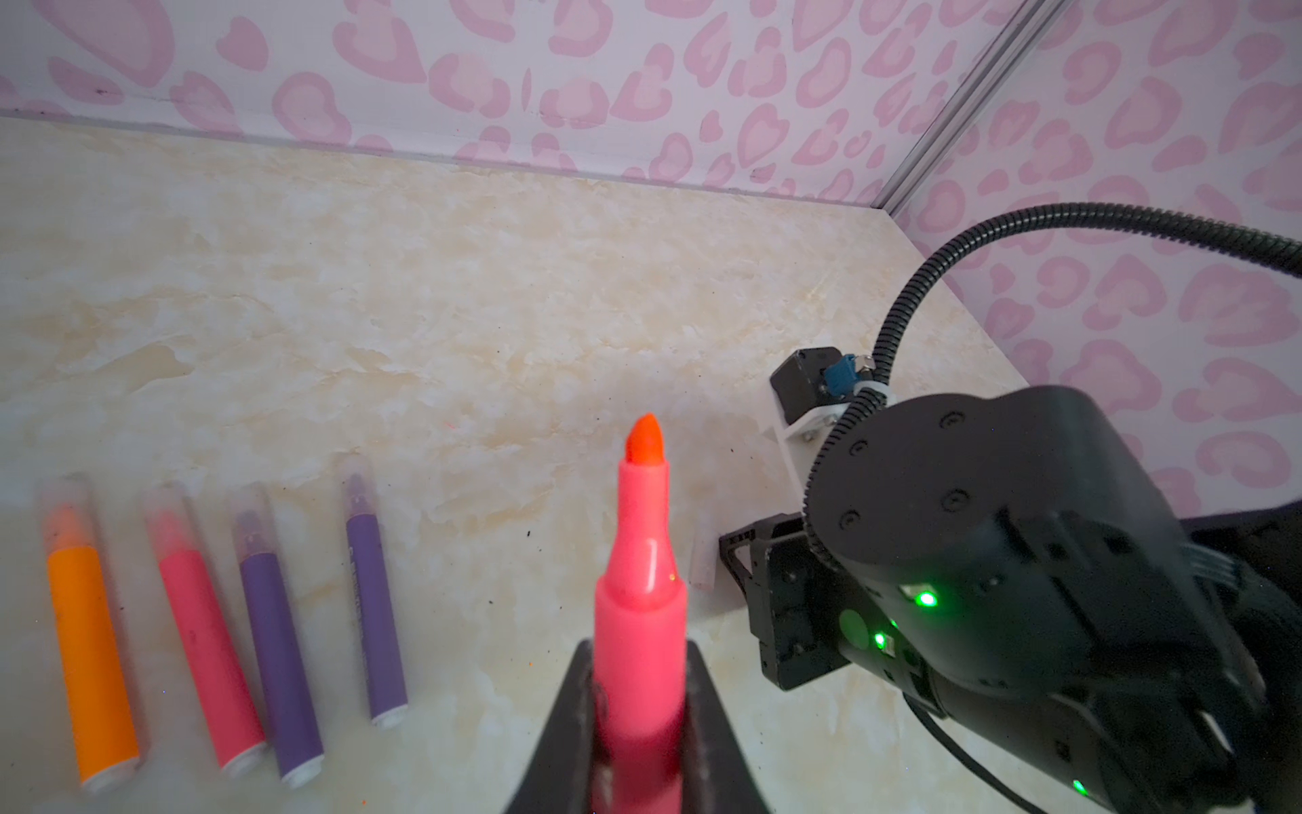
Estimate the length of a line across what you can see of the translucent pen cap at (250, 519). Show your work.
Real size: about 3.8 cm
Opposite edges: (244, 486), (257, 553)
Apparent size = sqrt((257 - 244)^2 + (553 - 486)^2) = 68 px
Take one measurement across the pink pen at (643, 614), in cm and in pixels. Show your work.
Real size: about 1.4 cm
Opposite edges: (595, 613), (686, 615)
Apparent size = sqrt((686 - 595)^2 + (615 - 613)^2) = 91 px
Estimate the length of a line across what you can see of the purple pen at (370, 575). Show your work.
Real size: about 13.7 cm
Opposite edges: (354, 454), (391, 726)
Apparent size = sqrt((391 - 354)^2 + (726 - 454)^2) = 275 px
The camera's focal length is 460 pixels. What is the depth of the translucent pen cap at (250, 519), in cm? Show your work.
Distance = focal length * real size / apparent size = 460 * 3.8 / 68 = 25.7 cm
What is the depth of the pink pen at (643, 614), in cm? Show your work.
Distance = focal length * real size / apparent size = 460 * 1.4 / 91 = 7.1 cm
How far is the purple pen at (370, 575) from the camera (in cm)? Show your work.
Distance = focal length * real size / apparent size = 460 * 13.7 / 275 = 22.9 cm
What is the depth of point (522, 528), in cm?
28.5
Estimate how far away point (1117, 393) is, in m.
0.549
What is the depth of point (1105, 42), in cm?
52.4
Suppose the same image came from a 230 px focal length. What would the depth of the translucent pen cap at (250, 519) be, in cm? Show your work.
Distance = focal length * real size / apparent size = 230 * 3.8 / 68 = 12.9 cm
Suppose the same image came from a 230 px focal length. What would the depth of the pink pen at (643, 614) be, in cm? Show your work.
Distance = focal length * real size / apparent size = 230 * 1.4 / 91 = 3.5 cm
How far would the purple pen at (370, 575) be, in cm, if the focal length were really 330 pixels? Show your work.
Distance = focal length * real size / apparent size = 330 * 13.7 / 275 = 16.4 cm
